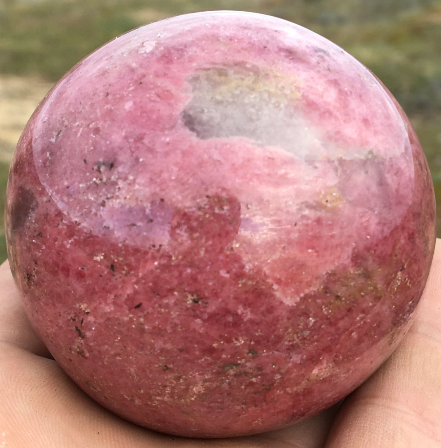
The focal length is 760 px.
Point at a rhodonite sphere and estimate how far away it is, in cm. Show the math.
Position in the image: (219, 225)
Opposite edges: (9, 256), (433, 193)
Size in pixels = √((433 - 9)² + (256 - 193)²) = 429 px
Physical size ≈ 6.5 cm
Depth = focal length × physical size / size in pixels = 760 × 6.5 / 429 = 11.5 cm
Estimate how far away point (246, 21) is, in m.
0.128
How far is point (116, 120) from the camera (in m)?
0.115
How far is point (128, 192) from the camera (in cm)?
11.2
